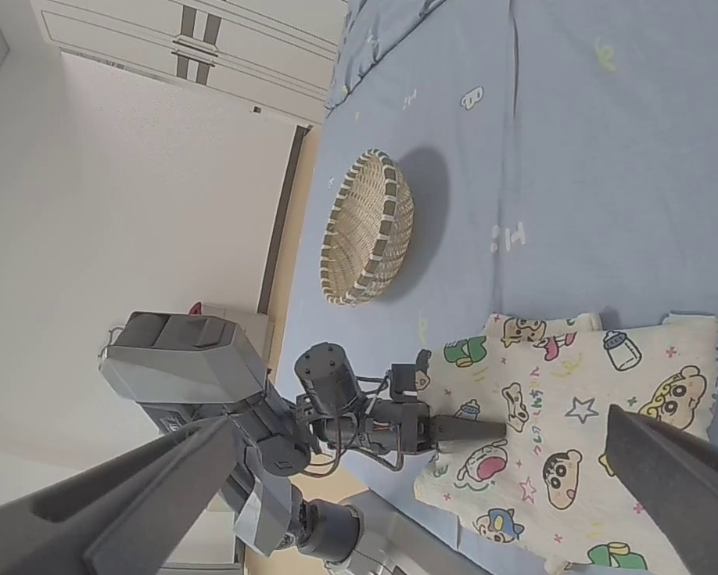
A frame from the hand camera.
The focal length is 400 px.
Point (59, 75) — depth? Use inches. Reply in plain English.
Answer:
Measured from the camera, point (59, 75) is 113.2 in away.
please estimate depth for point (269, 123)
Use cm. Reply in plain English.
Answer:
Point (269, 123) appears at a camera distance of 358.9 cm.
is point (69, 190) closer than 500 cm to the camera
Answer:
yes
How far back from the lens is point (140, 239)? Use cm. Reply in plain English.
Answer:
In camera coordinates, point (140, 239) has a depth of 323.1 cm.
